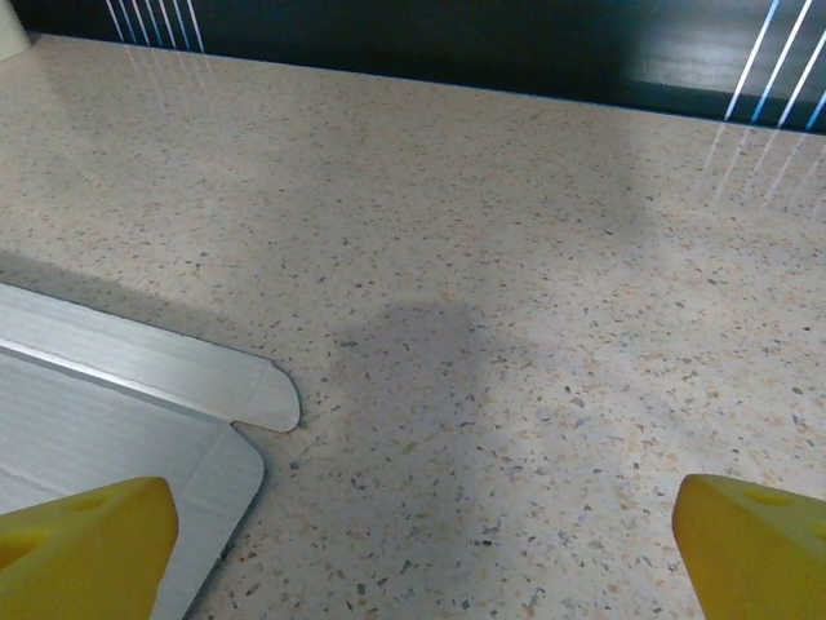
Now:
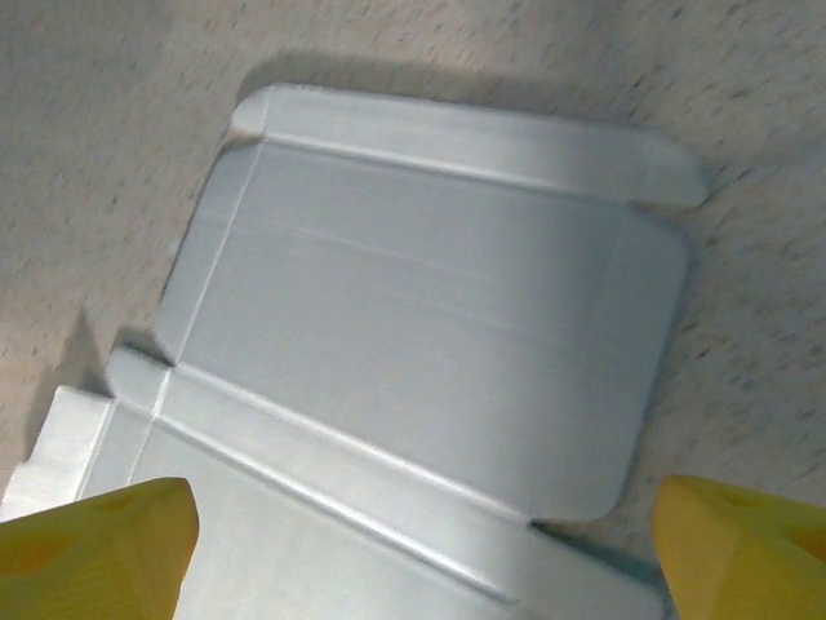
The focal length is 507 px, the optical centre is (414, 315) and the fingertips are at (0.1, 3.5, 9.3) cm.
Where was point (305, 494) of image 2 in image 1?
out of view
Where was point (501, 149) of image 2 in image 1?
[133, 358]
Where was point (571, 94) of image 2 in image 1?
[219, 325]
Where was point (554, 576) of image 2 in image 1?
out of view
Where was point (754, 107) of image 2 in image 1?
[356, 355]
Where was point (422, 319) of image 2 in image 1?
out of view
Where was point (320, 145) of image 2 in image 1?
out of view
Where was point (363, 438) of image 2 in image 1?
out of view
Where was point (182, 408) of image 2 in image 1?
out of view
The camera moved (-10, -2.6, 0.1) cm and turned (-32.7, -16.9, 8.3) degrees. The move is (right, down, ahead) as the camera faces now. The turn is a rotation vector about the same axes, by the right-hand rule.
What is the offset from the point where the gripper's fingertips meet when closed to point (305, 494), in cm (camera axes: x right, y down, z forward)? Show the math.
Match in image 1: out of view, so can't triangulate
Depth: about 22.8 cm
Right of the camera = (x - centre x) * depth / focal length = (305 - 414) * 22.8 / 507 = -4.9 cm
Down from the camera = (y - centre y) * depth / focal length = (494 - 315) * 22.8 / 507 = 8.0 cm
From the fingertips = (right, down, depth) - fingertips = (-4.9, 8.0, 22.8) - (0.1, 3.5, 9.3) = (-5.0, 4.5, 13.5) cm
Between the fingers? no
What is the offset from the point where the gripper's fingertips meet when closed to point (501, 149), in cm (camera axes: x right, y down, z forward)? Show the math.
Match in image 1: (133, 358)
Lens distortion: small
Corrected for the turn = (133, 358) rotated by (32.7, 16.9, -8.3) degrees = (278, 91)
Shift in x = 278 - 501 = -223 px
Pixels from centre = 278 - 414 = -136 px
Depth = (focal length * move right - pixels from centre * move ahead) / shift = (507 * (-10) - (-136) * 0.1) / (-223) = (-5070 - (-13.6)) / (-223) = -5056.4 / (-223) = 22.7 cm
Right of the camera = (x - centre x) * depth / focal length = (501 - 414) * 22.7 / 507 = 3.9 cm
Down from the camera = (y - centre y) * depth / focal length = (149 - 315) * 22.7 / 507 = -7.4 cm
From the fingertips = (right, down, depth) - fingertips = (3.9, -7.4, 22.7) - (0.1, 3.5, 9.3) = (3.8, -10.9, 13.4) cm
Between the fingers? no
